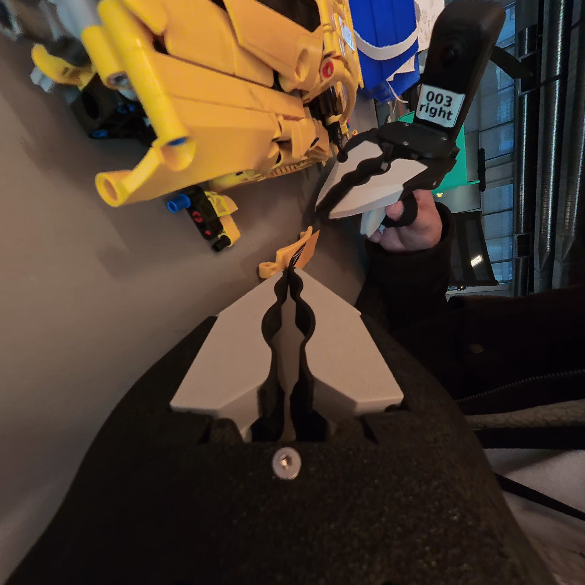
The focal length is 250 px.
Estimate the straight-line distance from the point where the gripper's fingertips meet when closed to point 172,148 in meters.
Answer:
0.100

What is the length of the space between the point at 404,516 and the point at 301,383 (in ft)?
0.436

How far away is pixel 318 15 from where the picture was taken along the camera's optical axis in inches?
3.51

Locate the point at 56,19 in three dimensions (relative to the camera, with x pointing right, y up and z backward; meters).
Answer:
(-0.048, 0.056, -0.050)

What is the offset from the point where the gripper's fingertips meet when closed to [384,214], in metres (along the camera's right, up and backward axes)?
(0.091, 0.062, -0.089)

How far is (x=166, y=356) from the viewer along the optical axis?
78 millimetres

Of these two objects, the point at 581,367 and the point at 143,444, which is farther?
the point at 581,367

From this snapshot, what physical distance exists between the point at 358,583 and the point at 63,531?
0.051 meters

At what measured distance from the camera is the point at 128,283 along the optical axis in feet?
0.285

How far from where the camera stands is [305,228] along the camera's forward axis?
0.213m

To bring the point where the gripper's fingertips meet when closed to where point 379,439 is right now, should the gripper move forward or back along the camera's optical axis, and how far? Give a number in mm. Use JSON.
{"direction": "back", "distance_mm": 95}

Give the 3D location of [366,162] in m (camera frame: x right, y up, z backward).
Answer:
(0.065, 0.115, -0.216)

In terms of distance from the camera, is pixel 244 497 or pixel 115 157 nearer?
pixel 244 497

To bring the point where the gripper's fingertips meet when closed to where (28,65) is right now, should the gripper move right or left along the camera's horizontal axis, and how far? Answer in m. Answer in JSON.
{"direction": "left", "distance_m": 0.075}

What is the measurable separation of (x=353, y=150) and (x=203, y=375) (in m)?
0.229

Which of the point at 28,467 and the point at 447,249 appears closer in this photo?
the point at 28,467

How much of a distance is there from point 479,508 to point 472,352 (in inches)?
12.57

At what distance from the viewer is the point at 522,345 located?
288 mm

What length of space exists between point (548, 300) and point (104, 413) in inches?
17.74

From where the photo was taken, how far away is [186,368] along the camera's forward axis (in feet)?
0.243

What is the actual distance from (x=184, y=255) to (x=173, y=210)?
0.062ft

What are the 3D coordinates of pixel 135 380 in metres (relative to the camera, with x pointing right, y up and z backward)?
(-0.055, -0.031, -0.086)

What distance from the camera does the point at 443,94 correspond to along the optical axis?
213mm

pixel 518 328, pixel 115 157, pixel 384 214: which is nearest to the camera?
pixel 115 157

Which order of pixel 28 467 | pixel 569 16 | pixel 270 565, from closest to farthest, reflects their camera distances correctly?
pixel 270 565
pixel 28 467
pixel 569 16

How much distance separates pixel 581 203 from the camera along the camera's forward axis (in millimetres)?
3923

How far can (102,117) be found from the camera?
0.224 feet
